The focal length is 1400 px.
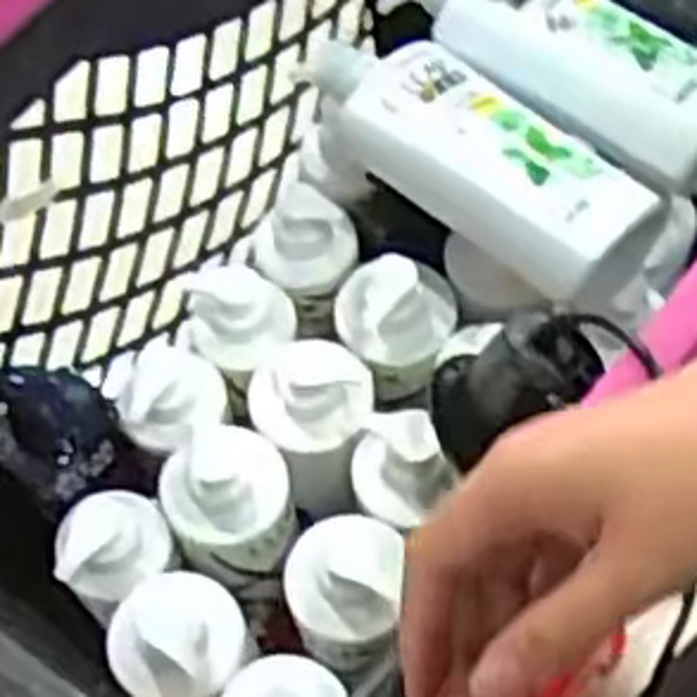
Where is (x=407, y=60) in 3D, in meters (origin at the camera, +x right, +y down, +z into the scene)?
(0.034, -0.163, 0.794)

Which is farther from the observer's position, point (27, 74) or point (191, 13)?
point (191, 13)

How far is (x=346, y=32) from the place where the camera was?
0.896 meters

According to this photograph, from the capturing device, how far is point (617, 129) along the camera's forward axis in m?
0.784

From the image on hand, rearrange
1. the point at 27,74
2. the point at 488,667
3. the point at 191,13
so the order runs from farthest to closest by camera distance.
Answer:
the point at 191,13 > the point at 27,74 > the point at 488,667

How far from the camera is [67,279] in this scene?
81.0cm

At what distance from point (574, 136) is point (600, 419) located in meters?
0.388

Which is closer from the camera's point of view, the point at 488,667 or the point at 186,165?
the point at 488,667

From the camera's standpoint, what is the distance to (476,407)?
0.702 m

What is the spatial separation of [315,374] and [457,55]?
209 millimetres

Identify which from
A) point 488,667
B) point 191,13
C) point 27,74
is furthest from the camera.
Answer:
point 191,13

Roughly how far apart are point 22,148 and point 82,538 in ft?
0.703

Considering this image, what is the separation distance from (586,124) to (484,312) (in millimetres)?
142

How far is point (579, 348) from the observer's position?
619 millimetres

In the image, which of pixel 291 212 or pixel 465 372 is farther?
pixel 291 212

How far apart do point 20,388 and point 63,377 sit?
0.110 ft

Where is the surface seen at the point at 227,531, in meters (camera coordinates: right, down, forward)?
(-0.068, 0.103, 0.790)

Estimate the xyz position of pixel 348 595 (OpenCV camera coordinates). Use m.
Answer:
(0.000, 0.133, 0.752)

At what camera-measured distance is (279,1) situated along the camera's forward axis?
2.725ft

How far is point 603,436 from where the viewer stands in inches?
16.38

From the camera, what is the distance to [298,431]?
814 millimetres

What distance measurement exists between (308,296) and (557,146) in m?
0.198

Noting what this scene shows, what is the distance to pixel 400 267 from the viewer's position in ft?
2.819
